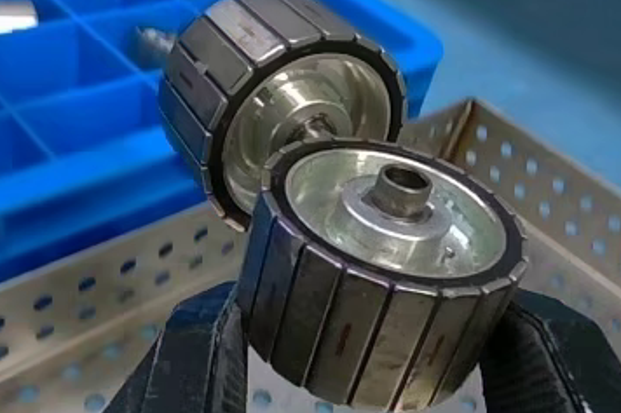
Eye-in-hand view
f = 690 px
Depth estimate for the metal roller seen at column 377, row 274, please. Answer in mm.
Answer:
About 77 mm.
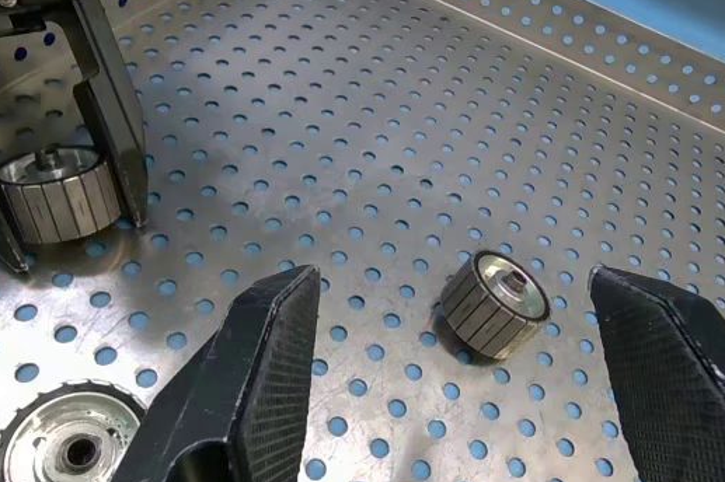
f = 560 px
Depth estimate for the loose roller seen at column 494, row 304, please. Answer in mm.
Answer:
About 187 mm.
